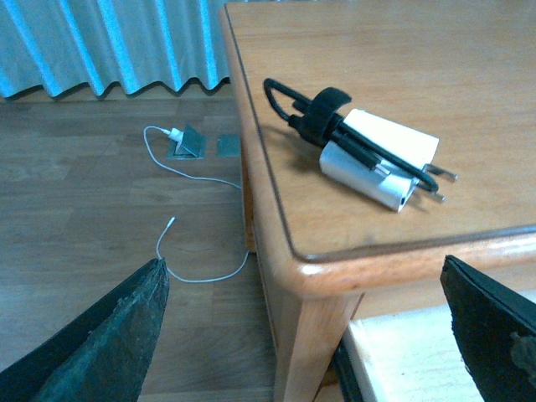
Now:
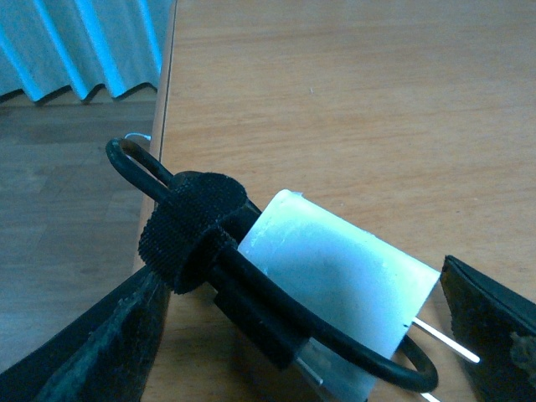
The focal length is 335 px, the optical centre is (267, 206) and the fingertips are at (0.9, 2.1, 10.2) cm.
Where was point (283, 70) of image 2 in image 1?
[322, 58]
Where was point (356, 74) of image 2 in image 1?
[375, 61]
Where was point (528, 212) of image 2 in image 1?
[489, 139]
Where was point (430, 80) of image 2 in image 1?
[427, 66]
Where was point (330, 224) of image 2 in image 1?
[384, 121]
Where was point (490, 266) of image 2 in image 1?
[464, 163]
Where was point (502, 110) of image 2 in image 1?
[475, 86]
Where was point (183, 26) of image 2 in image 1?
[239, 25]
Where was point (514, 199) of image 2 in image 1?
[481, 133]
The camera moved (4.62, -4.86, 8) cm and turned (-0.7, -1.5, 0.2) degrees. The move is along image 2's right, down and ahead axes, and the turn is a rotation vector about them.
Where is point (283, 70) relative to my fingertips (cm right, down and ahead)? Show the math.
Match in image 1: (322, 58)
Lens distortion: small
Corrected for the turn = (322, 58) rotated by (0.7, 1.5, -0.2) degrees = (331, 52)
Parallax in x = 331 - 283 = 48 px
Pixels from centre = 331 - 267 = 64 px
Depth = (focal length × move right - pixels from centre × move ahead) / parallax = (335 × 4.62 - 64 × 8) / 48 = (1547.7 - 512) / 48 = 1035.7 / 48 = 21.6 cm
Right of the camera = (x - centre x) × depth / focal length = (283 - 267) × 21.6 / 335 = 1.0 cm
Down from the camera = (y - centre y) × depth / focal length = (70 - 206) × 21.6 / 335 = -8.8 cm
Offset = (right, down, depth) - fingertips = (1.0, -8.8, 21.6) - (0.9, 2.1, 10.2) = (0.1, -10.9, 11.4) cm
Between the fingers? no
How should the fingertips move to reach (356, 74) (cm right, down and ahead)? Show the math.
Match in image 1: (375, 61)
Lens distortion: small
Corrected for the turn = (375, 61) rotated by (0.7, 1.5, -0.2) degrees = (385, 54)
Parallax in x = 385 - 356 = 29 px
Pixels from centre = 385 - 267 = 118 px
Depth = (focal length × move right - pixels from centre × move ahead) / parallax = (335 × 4.62 - 118 × 8) / 29 = (1547.7 - 944) / 29 = 603.7 / 29 = 20.8 cm
Right of the camera = (x - centre x) × depth / focal length = (356 - 267) × 20.8 / 335 = 5.5 cm
Down from the camera = (y - centre y) × depth / focal length = (74 - 206) × 20.8 / 335 = -8.2 cm
Offset = (right, down, depth) - fingertips = (5.5, -8.2, 20.8) - (0.9, 2.1, 10.2) = (4.6, -10.3, 10.6) cm
Between the fingers? no
